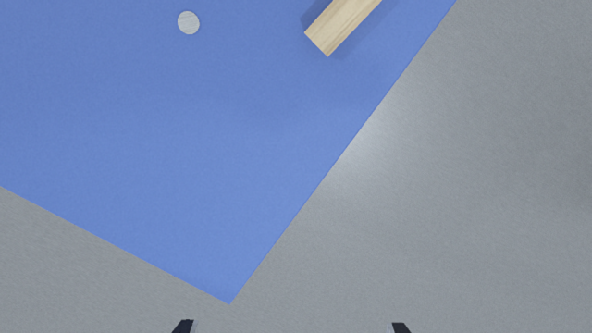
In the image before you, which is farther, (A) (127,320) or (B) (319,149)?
(A) (127,320)

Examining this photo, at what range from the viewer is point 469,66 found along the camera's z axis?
38.47 inches

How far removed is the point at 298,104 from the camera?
1.237 ft

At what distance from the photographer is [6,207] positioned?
1170 mm

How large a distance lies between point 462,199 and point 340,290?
49.8cm

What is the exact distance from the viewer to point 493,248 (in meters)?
1.18

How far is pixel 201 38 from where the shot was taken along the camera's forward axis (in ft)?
1.17

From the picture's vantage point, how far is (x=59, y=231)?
1.20 metres

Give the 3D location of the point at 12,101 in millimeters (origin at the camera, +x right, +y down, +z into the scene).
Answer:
(-295, -68, 384)

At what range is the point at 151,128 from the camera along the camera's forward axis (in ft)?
1.28

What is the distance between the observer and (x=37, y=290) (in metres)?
1.29

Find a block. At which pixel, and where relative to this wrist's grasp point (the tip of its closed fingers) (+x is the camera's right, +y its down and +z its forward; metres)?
[339, 22], offset (0.040, -0.185, 0.208)

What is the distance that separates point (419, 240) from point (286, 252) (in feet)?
1.40

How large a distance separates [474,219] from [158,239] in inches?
39.67

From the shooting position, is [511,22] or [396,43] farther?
[511,22]

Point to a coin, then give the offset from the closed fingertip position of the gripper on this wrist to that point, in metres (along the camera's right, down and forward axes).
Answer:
(188,22), offset (-0.101, -0.192, 0.225)

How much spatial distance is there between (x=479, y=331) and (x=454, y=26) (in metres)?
1.04

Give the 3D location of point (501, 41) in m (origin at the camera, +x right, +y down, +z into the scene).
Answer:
(0.531, -0.323, 0.953)

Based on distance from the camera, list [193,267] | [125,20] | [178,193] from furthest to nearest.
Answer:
[193,267] > [178,193] > [125,20]
